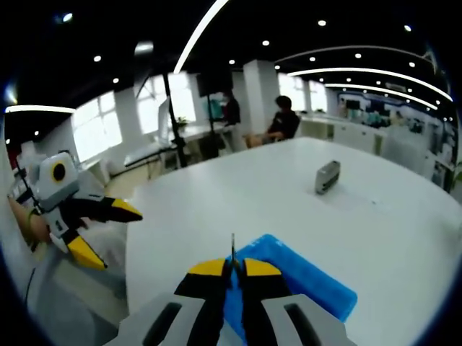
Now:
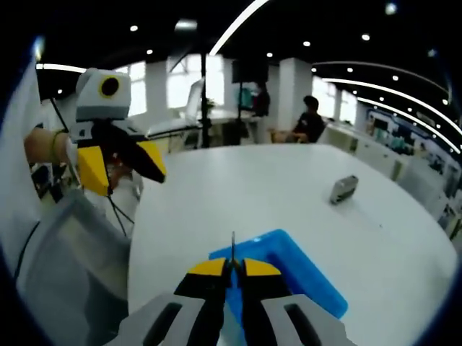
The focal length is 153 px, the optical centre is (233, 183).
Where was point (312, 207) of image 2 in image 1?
[298, 203]
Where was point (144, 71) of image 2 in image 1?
[114, 100]
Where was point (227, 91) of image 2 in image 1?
[196, 107]
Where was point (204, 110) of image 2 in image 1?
[175, 130]
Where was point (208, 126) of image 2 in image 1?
[183, 145]
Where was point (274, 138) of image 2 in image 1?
[250, 142]
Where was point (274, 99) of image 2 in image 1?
[243, 104]
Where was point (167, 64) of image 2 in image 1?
[134, 90]
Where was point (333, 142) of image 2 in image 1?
[310, 133]
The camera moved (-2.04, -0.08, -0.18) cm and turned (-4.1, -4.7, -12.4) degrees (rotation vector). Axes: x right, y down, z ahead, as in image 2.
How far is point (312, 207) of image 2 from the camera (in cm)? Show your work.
Same point in image 1: (298, 203)
Lens distortion: too large to triangulate
Estimated depth ≈ 35.2 cm
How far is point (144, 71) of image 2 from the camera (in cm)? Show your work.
Same point in image 1: (114, 100)
Lens distortion: too large to triangulate
Estimated depth ≈ 271.2 cm
